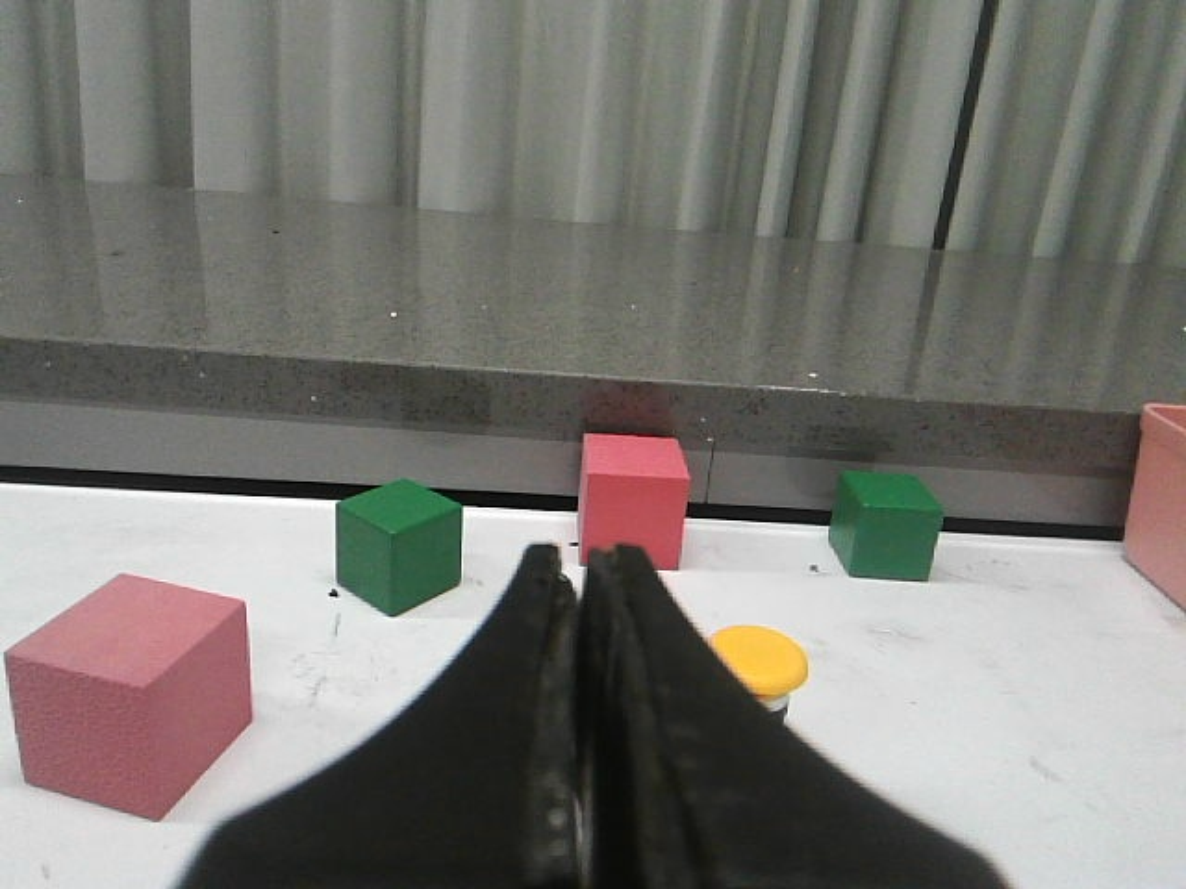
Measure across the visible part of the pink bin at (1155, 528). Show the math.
Real size ≈ 10.9 cm
Edge pixels: (1155, 404), (1155, 584)
Size in pixels = 584 - 404 = 180 px
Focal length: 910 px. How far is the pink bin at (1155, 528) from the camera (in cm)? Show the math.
Distance = focal length * real size / size in pixels = 910 * 10.9 / 180 = 55.1 cm
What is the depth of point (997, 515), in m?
0.619
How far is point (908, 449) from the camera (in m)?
0.587
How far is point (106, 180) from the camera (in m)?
1.116
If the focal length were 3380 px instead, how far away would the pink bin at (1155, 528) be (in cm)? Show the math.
Distance = focal length * real size / size in pixels = 3380 * 10.9 / 180 = 204.7 cm
